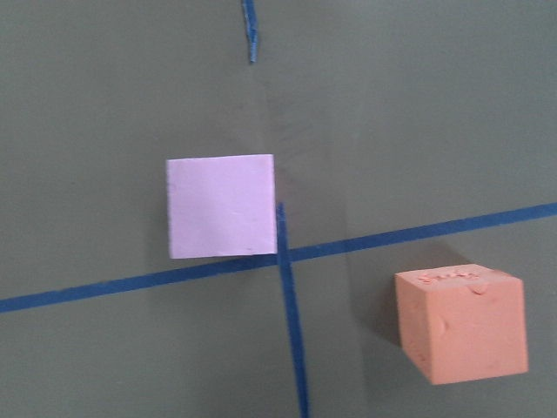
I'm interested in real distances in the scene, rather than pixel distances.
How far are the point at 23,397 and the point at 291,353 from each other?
201 millimetres

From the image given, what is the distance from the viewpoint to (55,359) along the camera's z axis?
0.295m

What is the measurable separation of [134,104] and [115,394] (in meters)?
0.214

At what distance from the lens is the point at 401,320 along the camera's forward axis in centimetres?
29.9

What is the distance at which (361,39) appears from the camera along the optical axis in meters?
0.297

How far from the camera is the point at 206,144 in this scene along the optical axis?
295 millimetres

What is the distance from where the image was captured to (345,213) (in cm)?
30.2

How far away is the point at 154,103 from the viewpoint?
29.2cm

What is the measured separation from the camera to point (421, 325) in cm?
25.9

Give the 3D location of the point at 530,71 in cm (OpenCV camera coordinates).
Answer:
(19.0, -10.5, 30.4)

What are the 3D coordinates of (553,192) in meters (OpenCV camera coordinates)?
(0.211, -0.014, 0.308)

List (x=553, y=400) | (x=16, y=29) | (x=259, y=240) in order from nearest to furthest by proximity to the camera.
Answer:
(x=259, y=240) → (x=16, y=29) → (x=553, y=400)

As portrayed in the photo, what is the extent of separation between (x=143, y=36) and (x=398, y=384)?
320 mm

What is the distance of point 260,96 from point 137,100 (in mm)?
89

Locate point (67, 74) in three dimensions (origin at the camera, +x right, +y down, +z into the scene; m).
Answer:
(-0.151, -0.097, 0.288)

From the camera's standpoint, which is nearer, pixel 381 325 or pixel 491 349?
pixel 491 349

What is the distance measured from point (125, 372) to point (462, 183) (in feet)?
0.945

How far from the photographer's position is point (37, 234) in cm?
29.2

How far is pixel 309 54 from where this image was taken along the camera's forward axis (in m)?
0.296

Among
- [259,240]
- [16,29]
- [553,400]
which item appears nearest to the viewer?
[259,240]

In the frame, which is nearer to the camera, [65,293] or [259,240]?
[259,240]

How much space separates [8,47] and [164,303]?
21.4cm
